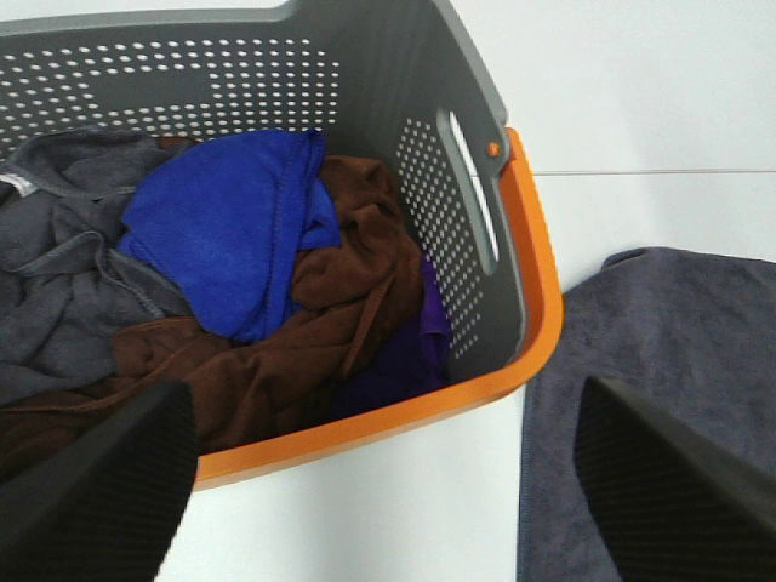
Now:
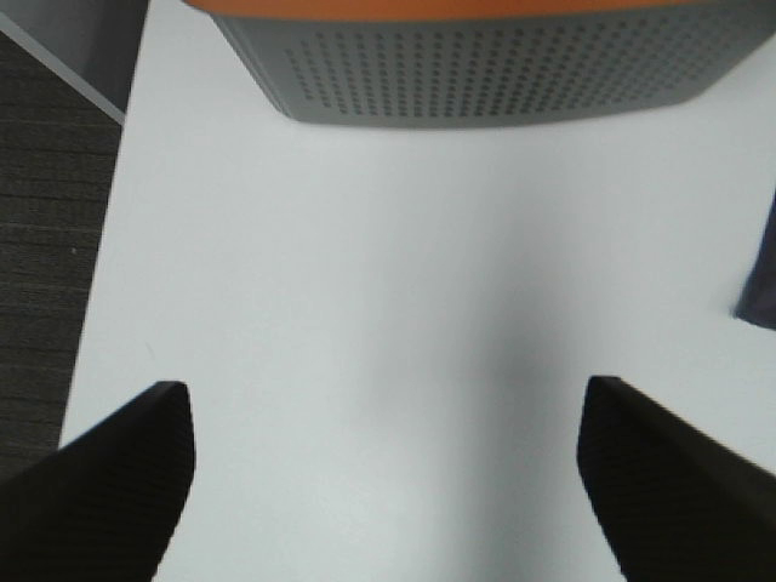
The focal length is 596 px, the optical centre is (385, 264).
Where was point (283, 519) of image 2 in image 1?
out of view
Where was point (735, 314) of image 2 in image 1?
out of view
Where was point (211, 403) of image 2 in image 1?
out of view
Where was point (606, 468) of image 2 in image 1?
on the gripper
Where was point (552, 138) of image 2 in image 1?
[296, 483]
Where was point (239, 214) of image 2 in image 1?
out of view
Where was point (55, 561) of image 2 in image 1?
on the gripper
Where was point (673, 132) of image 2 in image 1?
[415, 456]
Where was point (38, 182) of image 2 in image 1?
out of view
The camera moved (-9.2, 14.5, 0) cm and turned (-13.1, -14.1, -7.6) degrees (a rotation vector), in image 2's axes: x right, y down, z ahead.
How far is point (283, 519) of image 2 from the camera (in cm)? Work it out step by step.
In image 1: out of view, so can't triangulate
Depth ≈ 40.5 cm
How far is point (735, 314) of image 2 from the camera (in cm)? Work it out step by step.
In image 1: out of view, so can't triangulate
Depth ≈ 41.4 cm
